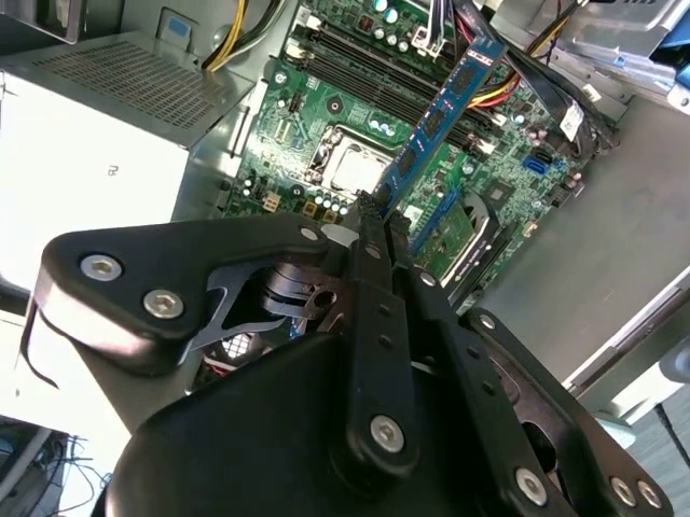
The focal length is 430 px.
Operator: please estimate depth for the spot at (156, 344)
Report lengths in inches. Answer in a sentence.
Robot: The spot at (156, 344) has a depth from the camera of 2.6 in.
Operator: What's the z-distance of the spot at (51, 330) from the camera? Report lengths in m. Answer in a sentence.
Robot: In camera coordinates, the spot at (51, 330) has a depth of 0.071 m.
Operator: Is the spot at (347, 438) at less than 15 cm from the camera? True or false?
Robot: true
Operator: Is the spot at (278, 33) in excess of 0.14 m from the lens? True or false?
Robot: true
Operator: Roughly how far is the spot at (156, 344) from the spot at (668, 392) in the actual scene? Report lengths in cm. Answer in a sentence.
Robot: The direct distance between the spot at (156, 344) and the spot at (668, 392) works out to 58.9 cm.
